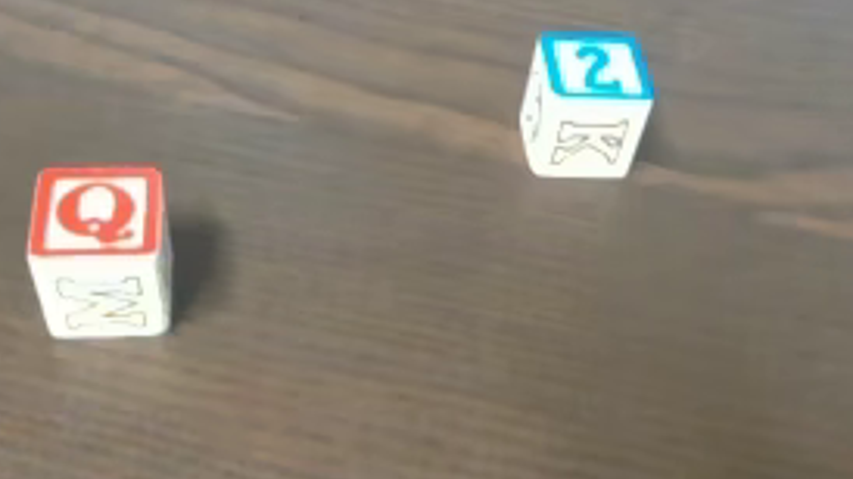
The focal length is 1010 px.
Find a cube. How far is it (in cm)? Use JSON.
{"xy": [98, 253], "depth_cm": 23.3}
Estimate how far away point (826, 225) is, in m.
0.302
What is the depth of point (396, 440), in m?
0.246
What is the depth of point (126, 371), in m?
0.251
